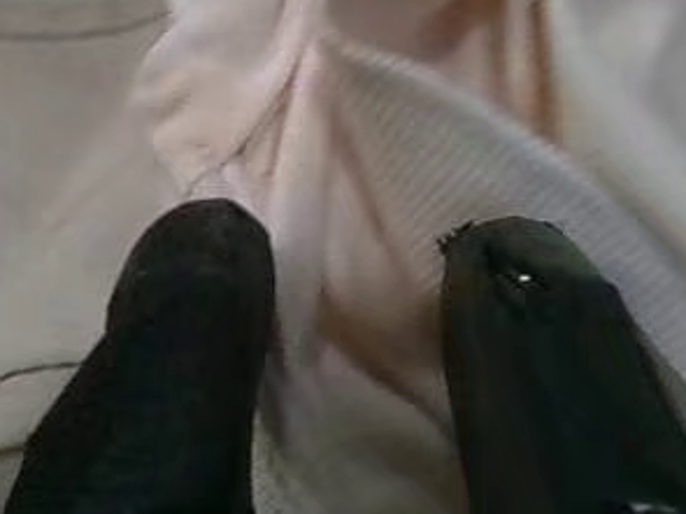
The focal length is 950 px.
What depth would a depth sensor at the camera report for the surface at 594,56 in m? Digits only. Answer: 0.107
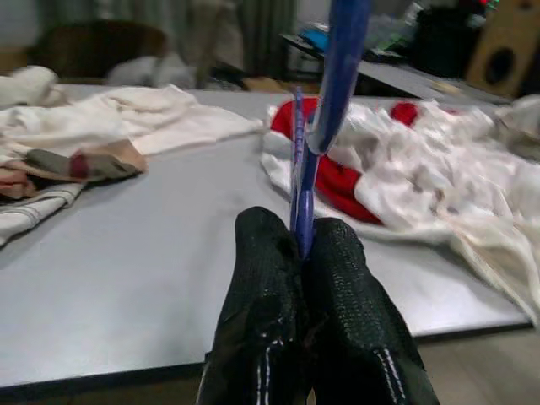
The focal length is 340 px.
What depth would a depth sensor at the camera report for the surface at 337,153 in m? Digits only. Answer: 0.405
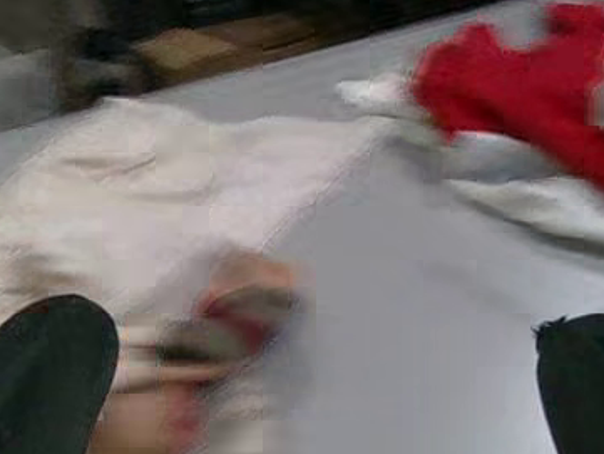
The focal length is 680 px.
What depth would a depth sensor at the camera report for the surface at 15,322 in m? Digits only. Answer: 0.085
